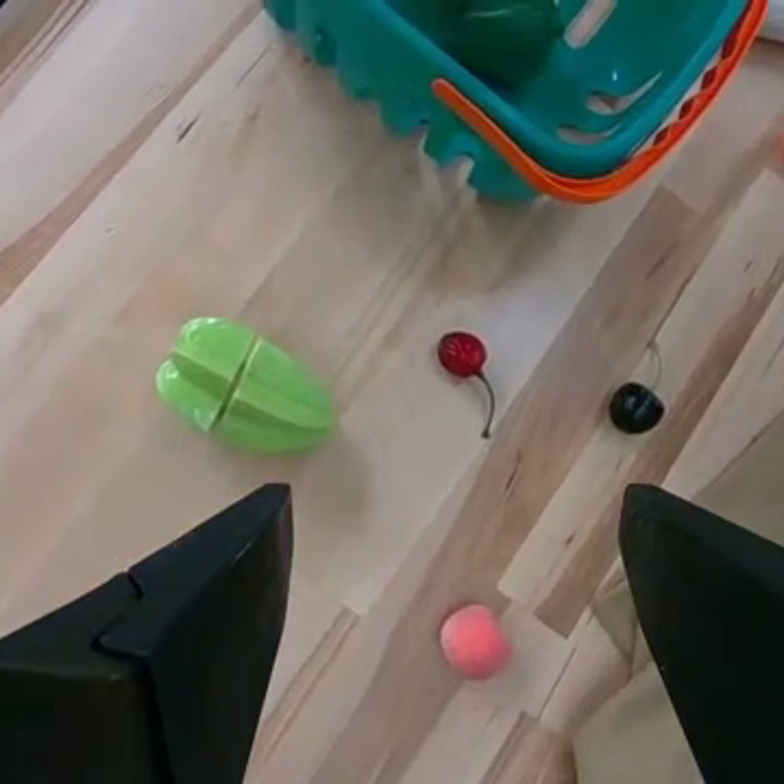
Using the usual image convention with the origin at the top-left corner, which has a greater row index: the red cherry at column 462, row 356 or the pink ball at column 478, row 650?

the pink ball

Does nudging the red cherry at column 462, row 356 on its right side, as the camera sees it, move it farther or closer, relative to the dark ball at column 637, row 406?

farther

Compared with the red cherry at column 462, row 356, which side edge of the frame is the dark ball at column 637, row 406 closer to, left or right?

right

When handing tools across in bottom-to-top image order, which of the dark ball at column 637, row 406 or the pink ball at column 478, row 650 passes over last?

the dark ball

